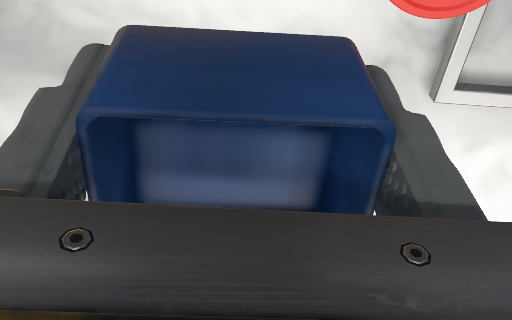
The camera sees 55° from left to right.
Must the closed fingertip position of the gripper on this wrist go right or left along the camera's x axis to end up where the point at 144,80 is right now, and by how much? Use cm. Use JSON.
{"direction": "left", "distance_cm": 2.0}

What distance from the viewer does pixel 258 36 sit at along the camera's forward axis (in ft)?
0.477

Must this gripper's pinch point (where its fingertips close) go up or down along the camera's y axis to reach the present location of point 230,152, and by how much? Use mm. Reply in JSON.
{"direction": "down", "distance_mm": 23}

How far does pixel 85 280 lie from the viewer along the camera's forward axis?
65mm

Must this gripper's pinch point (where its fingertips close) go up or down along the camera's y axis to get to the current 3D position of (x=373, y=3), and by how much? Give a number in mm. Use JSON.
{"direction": "up", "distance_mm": 88}

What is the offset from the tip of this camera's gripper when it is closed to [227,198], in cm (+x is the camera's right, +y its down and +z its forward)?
(-0.4, 4.0, 2.4)

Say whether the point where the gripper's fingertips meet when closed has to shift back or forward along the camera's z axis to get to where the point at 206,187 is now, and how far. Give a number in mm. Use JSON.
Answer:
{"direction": "forward", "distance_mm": 20}

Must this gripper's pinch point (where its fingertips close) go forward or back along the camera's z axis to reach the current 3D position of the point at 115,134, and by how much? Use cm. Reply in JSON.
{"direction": "back", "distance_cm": 2.1}

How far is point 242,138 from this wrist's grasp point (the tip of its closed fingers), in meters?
0.020

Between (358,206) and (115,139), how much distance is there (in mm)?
72

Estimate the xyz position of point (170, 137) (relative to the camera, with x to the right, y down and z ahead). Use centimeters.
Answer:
(-2.9, -0.8, 16.8)

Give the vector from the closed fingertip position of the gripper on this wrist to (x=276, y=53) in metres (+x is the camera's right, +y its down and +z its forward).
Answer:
(0.012, -0.004, -0.025)

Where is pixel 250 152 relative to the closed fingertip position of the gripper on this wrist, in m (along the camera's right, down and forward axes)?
(0.005, 0.023, 0.011)

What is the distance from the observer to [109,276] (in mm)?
66

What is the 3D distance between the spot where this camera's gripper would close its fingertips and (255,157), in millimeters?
29

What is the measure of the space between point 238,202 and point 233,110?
8.1cm

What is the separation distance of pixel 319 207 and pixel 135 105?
97 millimetres

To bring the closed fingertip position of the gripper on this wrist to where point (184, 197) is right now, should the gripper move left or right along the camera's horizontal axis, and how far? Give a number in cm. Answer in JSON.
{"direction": "left", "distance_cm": 2.0}

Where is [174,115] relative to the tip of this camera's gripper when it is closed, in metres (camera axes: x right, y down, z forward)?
(-0.012, 0.016, -0.052)

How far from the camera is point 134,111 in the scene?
0.358ft
